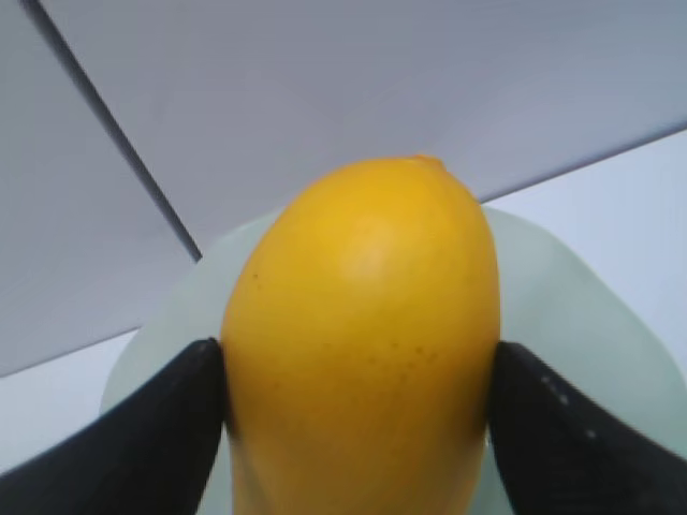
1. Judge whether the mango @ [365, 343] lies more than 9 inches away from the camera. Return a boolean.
false
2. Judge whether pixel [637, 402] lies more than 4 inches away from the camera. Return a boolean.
true
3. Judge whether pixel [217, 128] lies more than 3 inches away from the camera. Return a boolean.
true
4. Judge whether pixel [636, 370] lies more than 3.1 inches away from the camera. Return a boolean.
true
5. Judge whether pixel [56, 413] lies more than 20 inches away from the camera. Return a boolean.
false
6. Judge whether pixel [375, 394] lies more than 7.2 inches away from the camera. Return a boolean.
false
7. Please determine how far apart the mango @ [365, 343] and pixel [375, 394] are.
0.4 inches
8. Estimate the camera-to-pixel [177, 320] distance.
8.7 inches
